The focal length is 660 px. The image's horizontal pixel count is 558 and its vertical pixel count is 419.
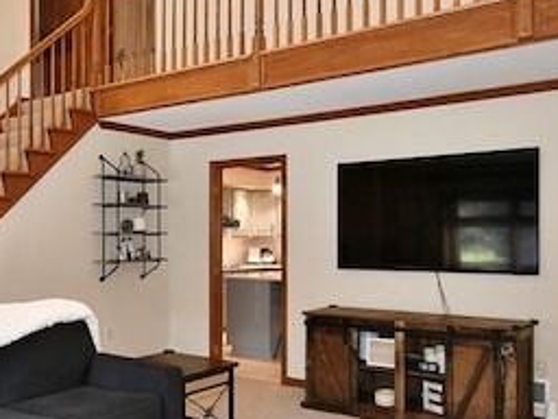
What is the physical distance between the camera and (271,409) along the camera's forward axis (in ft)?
16.9

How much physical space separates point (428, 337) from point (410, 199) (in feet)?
3.82

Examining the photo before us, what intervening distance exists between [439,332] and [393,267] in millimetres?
884

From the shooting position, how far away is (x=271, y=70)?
470cm

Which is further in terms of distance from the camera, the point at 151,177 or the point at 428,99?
the point at 151,177

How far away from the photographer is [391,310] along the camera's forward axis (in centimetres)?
543

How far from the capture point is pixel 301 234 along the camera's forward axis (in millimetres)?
5986

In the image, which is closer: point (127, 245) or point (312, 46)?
point (312, 46)

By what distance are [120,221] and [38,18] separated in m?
3.04

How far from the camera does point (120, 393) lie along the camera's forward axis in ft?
11.4

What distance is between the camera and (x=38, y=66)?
6843 millimetres

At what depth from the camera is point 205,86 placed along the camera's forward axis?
197 inches

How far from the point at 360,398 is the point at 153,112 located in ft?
9.39

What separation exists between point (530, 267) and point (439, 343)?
0.87 m

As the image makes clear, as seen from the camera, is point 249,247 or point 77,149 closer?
point 77,149

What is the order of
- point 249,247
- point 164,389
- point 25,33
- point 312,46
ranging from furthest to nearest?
1. point 249,247
2. point 25,33
3. point 312,46
4. point 164,389

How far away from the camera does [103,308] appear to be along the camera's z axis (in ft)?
19.6

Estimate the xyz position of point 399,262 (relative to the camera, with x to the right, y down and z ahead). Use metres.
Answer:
(0.95, 0.44, 5.46)

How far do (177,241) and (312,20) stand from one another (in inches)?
98.3

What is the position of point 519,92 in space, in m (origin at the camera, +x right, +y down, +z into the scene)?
(1.70, -0.83, 5.00)

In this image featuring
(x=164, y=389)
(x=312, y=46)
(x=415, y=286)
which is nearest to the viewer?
(x=164, y=389)

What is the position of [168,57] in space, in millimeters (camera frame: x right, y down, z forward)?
(-1098, -1474, 6395)

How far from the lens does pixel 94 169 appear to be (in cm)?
582
